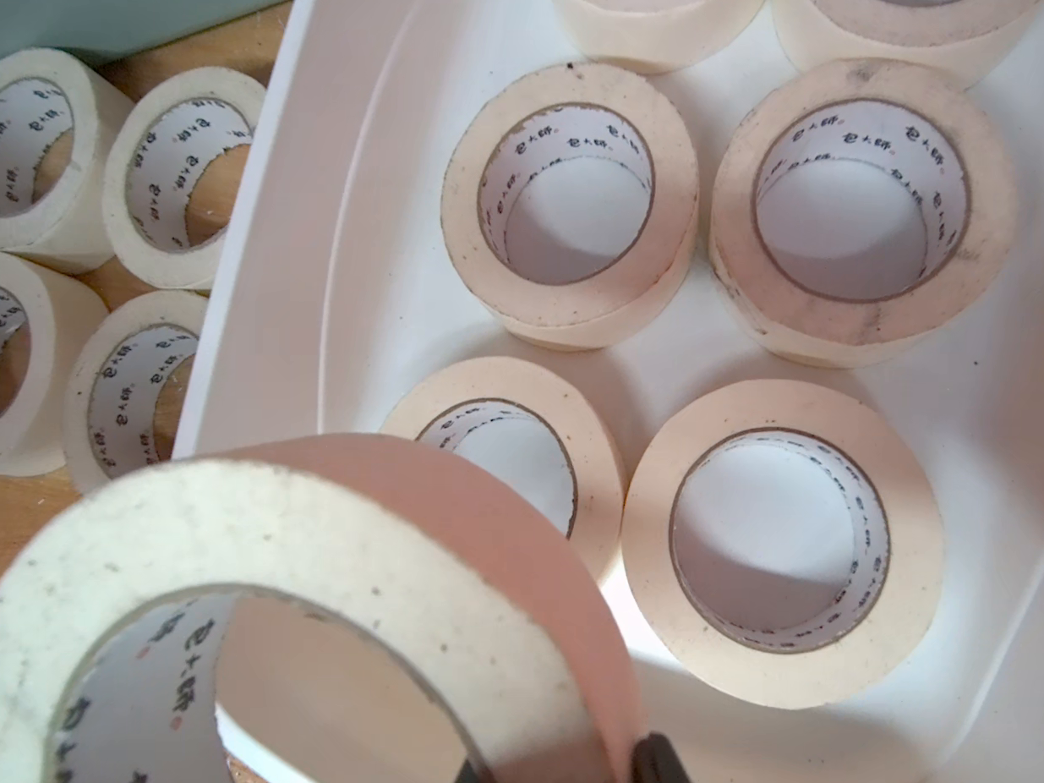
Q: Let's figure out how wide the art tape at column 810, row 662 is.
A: 104 mm or so.
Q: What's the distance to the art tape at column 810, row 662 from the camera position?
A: Depth: 188 mm.
